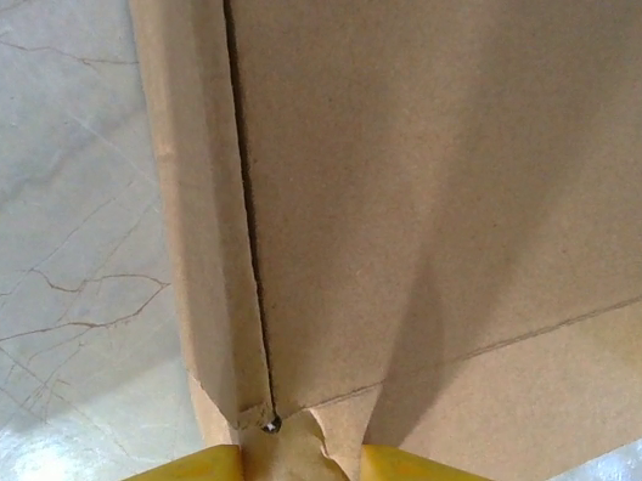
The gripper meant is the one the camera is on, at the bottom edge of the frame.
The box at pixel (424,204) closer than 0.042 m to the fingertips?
Nope

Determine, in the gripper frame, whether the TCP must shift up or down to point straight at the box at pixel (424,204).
Up

